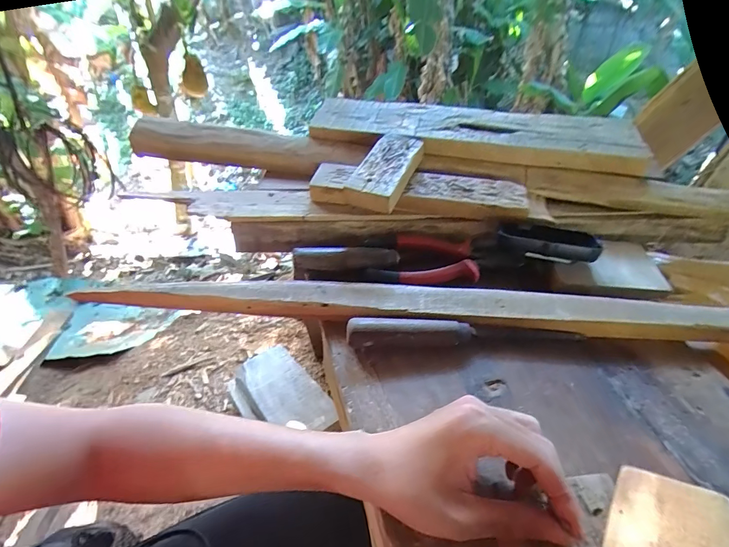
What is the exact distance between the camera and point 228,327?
1.580m

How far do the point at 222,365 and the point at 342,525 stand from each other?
1.007m

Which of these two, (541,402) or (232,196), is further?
(232,196)

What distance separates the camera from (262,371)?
3.941 feet

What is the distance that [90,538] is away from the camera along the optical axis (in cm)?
38.1

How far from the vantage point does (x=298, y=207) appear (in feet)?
1.610

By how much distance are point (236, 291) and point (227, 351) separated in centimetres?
111.4

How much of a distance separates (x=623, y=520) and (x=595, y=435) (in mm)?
112

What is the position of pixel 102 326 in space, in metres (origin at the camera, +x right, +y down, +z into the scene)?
(-1.186, 0.241, 1.700)

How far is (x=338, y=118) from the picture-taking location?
1.925 ft

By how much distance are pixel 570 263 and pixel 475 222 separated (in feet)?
0.386

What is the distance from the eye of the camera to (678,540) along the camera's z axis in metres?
0.190

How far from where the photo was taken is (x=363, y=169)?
45.1 centimetres

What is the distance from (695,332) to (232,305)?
0.475 m

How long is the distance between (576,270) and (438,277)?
157 mm

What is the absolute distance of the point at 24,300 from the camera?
6.645 ft

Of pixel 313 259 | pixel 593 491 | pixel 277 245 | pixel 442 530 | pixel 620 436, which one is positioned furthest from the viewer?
pixel 277 245

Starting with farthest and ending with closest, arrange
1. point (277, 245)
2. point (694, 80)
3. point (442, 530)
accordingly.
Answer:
point (694, 80)
point (277, 245)
point (442, 530)

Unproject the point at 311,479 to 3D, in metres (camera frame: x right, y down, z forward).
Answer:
(-0.038, 0.149, 0.272)

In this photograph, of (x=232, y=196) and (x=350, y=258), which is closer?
(x=350, y=258)

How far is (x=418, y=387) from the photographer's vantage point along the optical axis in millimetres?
350

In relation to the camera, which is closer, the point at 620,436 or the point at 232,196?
the point at 620,436

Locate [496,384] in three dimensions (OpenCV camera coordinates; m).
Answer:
(0.123, 0.104, 0.351)
